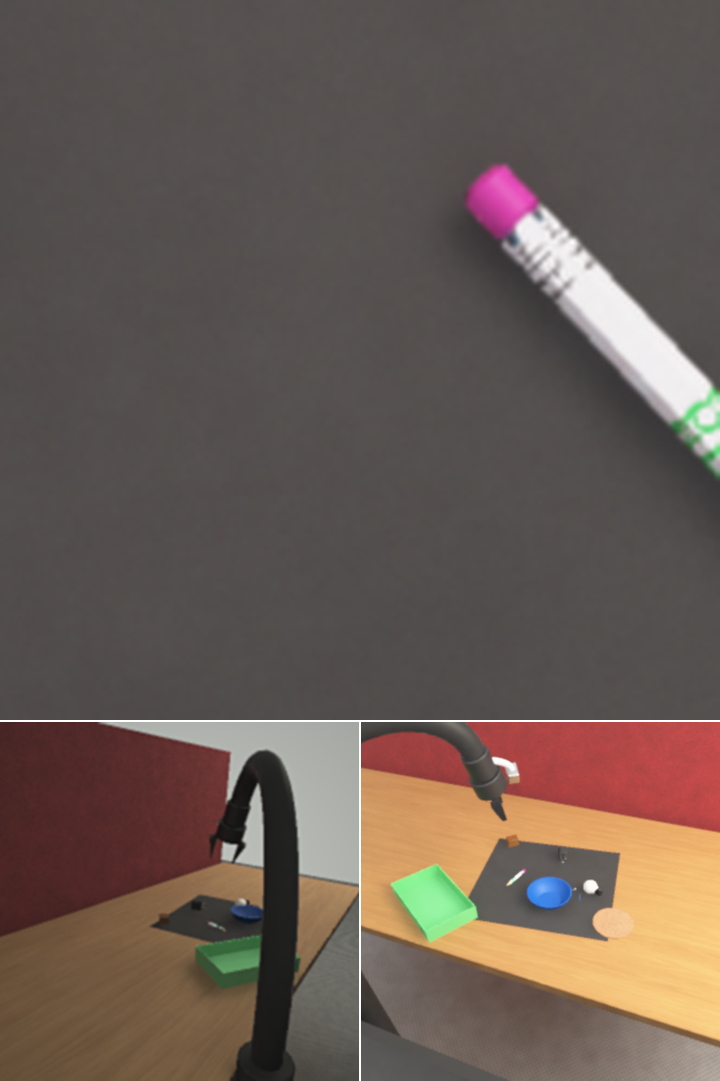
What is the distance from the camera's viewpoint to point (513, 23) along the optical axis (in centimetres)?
30.6

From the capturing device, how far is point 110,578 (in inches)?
12.49

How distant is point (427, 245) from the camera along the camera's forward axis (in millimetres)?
309

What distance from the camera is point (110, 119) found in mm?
315

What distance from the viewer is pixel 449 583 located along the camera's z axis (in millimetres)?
309
